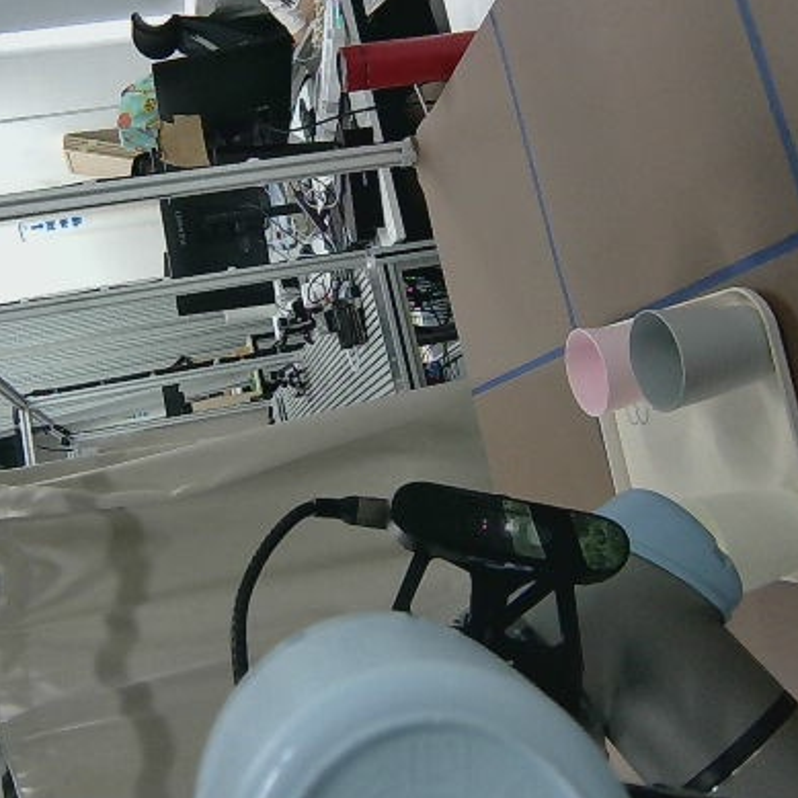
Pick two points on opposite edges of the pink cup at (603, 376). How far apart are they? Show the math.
True size ≈ 6.8 cm
Edge pixels: (595, 329), (609, 410)
Apparent size = √((609 - 595)² + (410 - 329)²) = 82 px
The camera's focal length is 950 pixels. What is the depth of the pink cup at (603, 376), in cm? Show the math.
Distance = focal length · true size / apparent size = 950 · 6.8 / 82 = 78.8 cm
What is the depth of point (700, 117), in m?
0.735
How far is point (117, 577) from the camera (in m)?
1.847
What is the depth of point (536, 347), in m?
1.135
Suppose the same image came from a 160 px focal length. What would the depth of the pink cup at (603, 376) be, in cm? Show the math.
Distance = focal length · true size / apparent size = 160 · 6.8 / 82 = 13.3 cm
